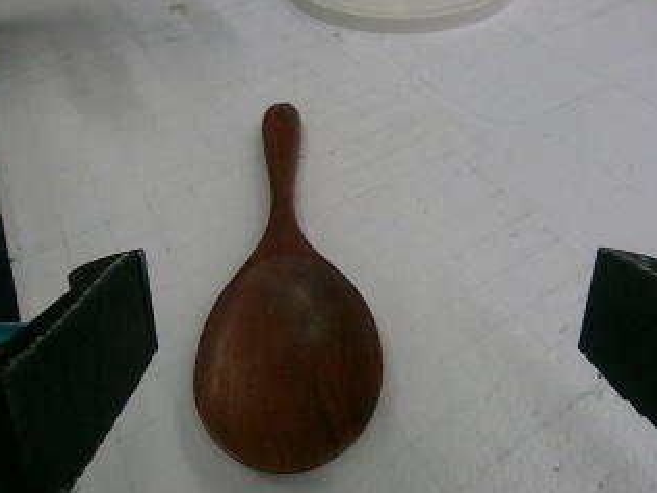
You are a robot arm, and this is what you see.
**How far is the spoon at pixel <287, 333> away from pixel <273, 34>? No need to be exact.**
27 centimetres

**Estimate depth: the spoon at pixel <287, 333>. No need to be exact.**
18 centimetres

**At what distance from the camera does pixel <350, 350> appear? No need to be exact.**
18 centimetres

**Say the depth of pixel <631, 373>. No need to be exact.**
8 centimetres

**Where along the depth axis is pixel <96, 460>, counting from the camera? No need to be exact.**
17 centimetres

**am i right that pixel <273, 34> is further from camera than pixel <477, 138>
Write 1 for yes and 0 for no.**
1

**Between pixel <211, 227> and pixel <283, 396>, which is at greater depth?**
pixel <211, 227>

